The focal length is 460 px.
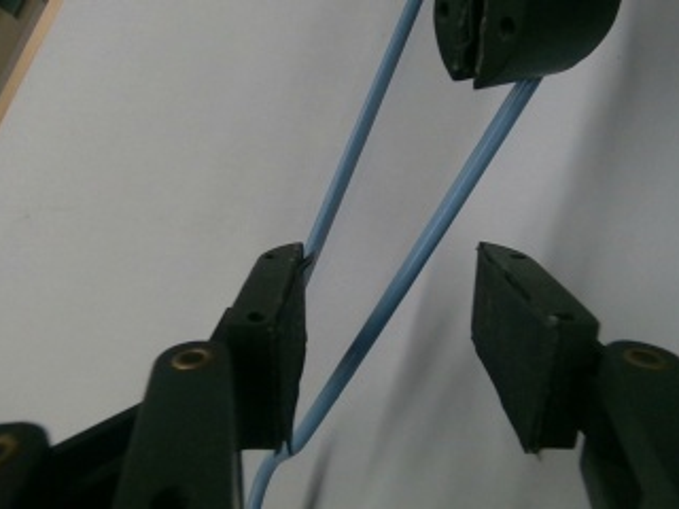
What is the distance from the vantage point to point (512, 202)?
13.8 cm

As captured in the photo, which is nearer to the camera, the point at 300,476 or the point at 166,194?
the point at 300,476

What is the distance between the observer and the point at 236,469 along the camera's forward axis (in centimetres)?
5.1

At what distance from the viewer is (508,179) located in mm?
141

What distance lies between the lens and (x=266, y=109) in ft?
0.67

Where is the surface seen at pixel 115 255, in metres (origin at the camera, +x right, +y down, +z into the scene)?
(-0.108, 0.000, 0.223)

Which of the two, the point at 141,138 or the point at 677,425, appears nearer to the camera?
the point at 677,425

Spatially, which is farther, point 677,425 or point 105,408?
point 105,408

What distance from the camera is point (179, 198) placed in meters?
0.21

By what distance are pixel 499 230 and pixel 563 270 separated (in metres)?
0.02

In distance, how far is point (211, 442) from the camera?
0.175 feet

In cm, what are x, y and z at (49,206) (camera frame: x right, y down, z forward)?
(-16.8, -2.8, 26.7)

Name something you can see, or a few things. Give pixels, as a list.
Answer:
- blue cable (425,249)

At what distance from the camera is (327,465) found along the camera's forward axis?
14.0cm

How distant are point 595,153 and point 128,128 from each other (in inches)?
9.00

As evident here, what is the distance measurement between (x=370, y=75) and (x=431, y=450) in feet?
0.45

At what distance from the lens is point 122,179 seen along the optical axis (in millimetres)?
241

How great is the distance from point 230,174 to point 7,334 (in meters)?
0.16
